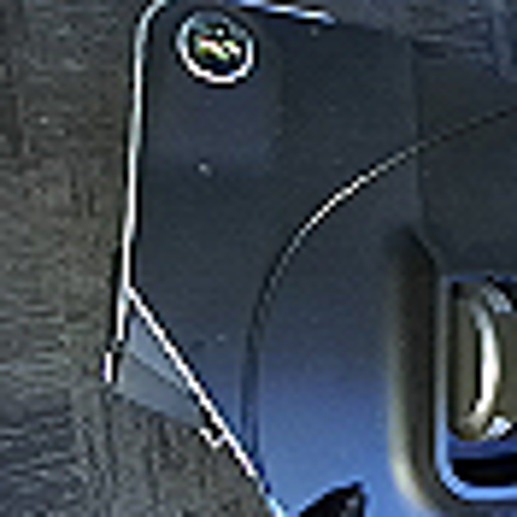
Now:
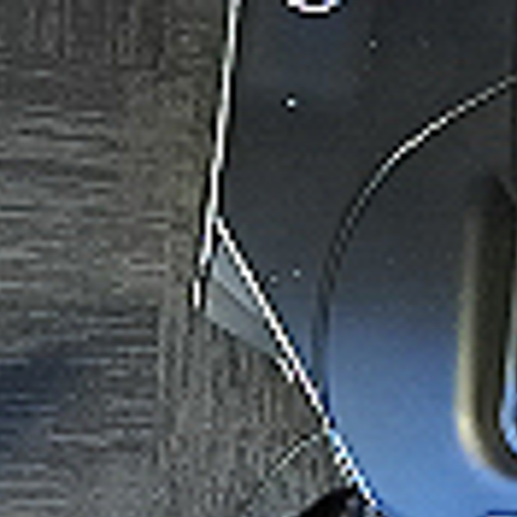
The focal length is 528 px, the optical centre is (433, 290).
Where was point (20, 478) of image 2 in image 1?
out of view
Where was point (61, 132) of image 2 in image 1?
out of view
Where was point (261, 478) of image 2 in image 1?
out of view
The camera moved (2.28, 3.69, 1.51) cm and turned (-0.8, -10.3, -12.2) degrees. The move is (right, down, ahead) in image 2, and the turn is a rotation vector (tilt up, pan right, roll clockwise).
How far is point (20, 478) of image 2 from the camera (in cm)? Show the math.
Same point in image 1: out of view, so can't triangulate
Depth ≈ 60.7 cm
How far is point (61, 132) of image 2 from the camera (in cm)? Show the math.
Same point in image 1: out of view, so can't triangulate
Depth ≈ 60.1 cm
